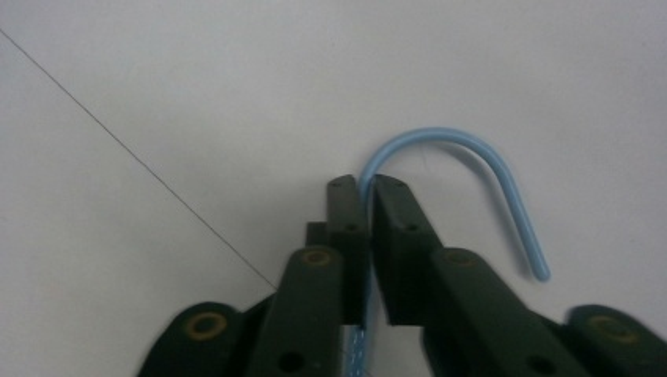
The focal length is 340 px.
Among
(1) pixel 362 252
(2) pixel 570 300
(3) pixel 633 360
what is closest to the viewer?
(3) pixel 633 360

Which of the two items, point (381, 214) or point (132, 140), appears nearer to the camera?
point (381, 214)

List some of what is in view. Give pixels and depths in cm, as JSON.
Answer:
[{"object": "hook", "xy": [507, 179], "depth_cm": 11.0}]

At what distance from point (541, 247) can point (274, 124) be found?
9.6cm

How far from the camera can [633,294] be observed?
10.6 centimetres

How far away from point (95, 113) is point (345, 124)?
3.42 inches

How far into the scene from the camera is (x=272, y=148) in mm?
115

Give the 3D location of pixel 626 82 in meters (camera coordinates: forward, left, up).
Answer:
(0.112, -0.097, 0.035)

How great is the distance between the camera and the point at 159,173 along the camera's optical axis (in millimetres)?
115

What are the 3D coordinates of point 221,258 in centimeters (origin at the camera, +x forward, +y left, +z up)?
(11.2, 3.7, -2.3)

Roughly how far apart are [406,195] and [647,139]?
8.9cm

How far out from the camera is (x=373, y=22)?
11.7cm

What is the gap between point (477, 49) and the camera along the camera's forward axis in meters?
0.115

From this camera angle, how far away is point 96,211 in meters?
0.115

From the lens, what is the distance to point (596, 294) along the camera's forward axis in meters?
0.107

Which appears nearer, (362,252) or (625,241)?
(362,252)

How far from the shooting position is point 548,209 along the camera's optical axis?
0.360 feet
